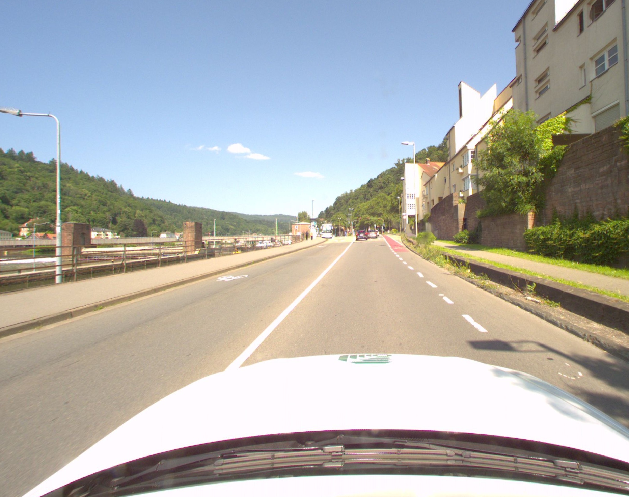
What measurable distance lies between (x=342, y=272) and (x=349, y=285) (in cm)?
292

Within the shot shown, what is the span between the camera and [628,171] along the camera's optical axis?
29.6 ft

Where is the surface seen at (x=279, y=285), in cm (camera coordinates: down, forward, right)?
(106, 991, -94)

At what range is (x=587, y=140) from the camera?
35.7 ft

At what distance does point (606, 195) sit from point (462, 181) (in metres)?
26.7

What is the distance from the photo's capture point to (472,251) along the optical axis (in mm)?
16736

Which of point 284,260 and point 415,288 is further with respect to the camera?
point 284,260

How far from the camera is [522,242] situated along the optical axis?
14.9m

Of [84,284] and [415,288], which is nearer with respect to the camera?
[415,288]

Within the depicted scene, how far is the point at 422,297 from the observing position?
7361 millimetres

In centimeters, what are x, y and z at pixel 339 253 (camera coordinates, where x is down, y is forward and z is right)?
(35, 2318, 194)

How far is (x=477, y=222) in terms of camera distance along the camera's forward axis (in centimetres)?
2319

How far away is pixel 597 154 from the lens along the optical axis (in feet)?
34.2

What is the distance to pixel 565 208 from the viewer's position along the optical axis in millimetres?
12432

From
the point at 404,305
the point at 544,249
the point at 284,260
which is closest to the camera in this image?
the point at 404,305

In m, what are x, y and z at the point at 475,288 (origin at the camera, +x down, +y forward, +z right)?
(1.05, 8.19, 4.27)

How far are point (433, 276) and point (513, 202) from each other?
870cm

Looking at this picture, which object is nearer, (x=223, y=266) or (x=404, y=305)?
(x=404, y=305)

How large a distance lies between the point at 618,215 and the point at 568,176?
3.22 metres

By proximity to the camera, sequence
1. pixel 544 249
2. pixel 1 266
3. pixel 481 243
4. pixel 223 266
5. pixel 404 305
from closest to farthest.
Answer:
pixel 404 305 → pixel 1 266 → pixel 544 249 → pixel 223 266 → pixel 481 243

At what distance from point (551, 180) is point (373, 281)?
10.3 meters

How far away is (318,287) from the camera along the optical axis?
29.9ft

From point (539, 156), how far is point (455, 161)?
25.3 meters
